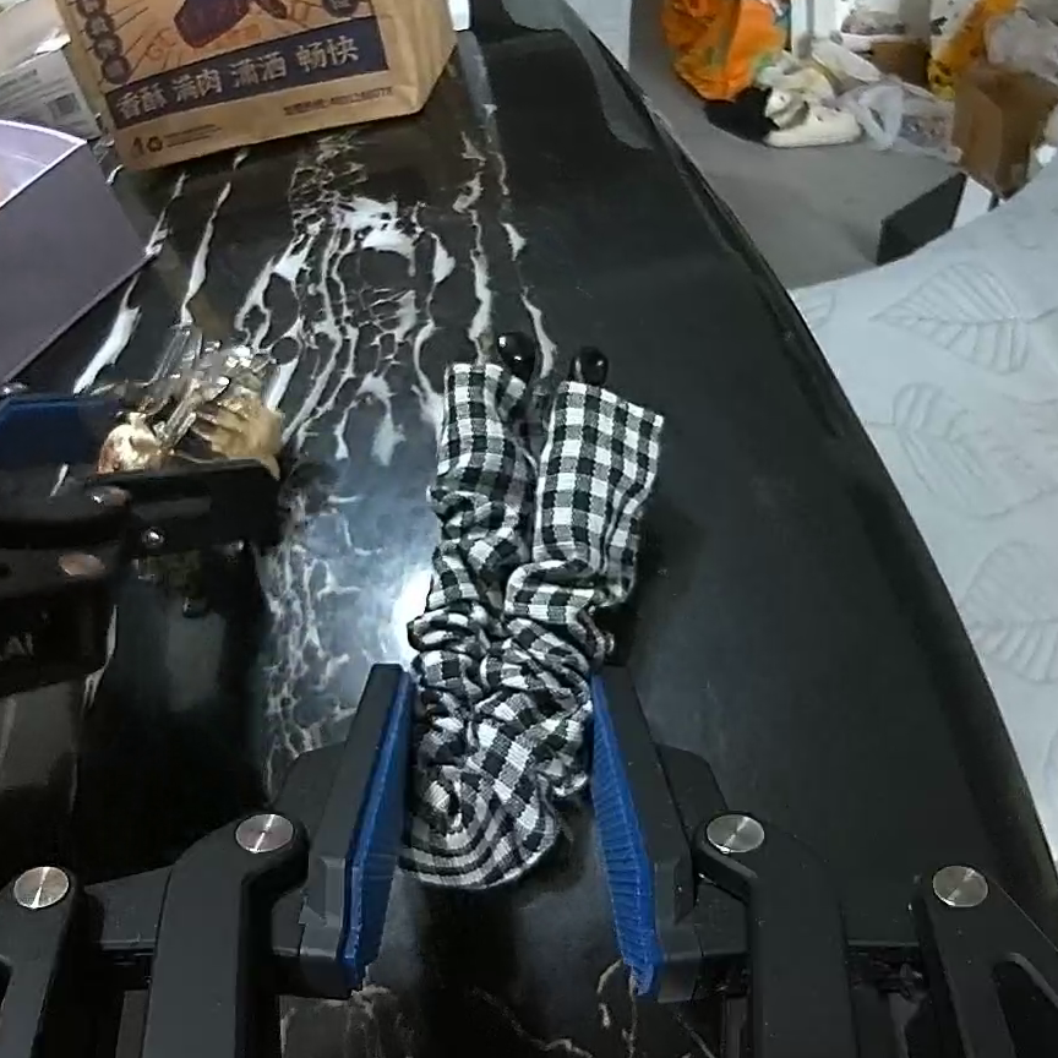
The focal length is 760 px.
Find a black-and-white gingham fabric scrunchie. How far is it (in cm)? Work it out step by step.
Position in the image: (529, 561)
Endpoints: (425, 606), (607, 633)
Size in the image = sqrt((607 - 425)^2 + (633 - 606)^2) = 184 px
Real size ≈ 3.1 cm
Distance from the camera = focal length * real size / size in the image = 760 * 3.1 / 184 = 12.8 cm
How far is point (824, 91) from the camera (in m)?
1.52
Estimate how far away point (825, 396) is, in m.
0.17
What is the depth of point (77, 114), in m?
0.38
